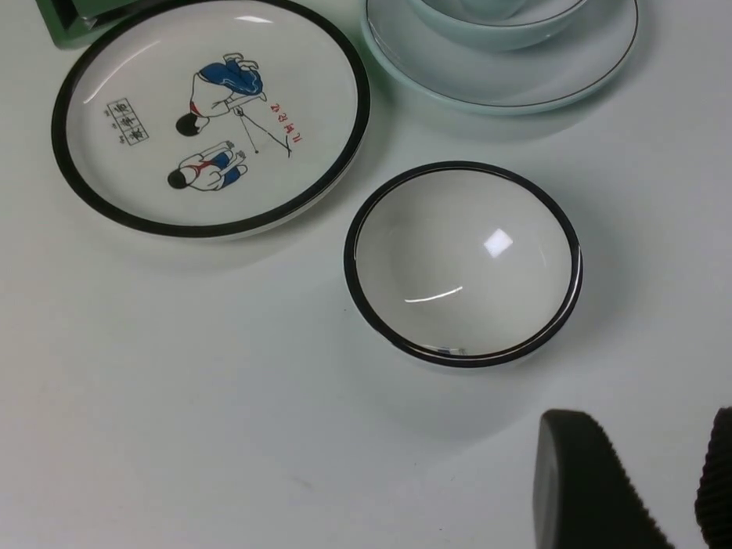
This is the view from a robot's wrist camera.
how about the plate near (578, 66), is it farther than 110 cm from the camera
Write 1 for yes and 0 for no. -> 0
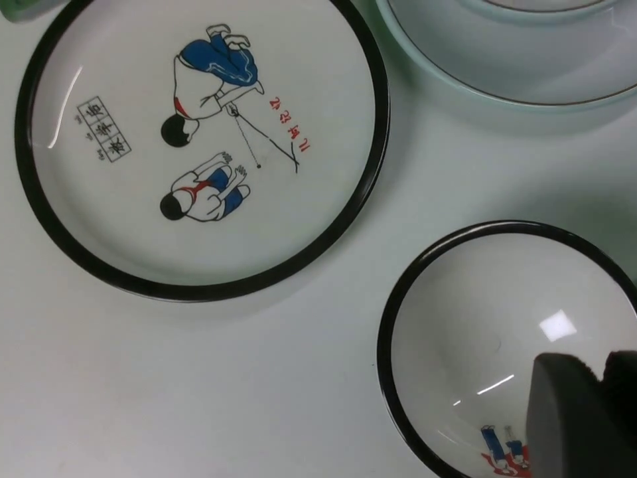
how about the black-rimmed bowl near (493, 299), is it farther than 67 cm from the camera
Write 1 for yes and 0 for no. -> 0
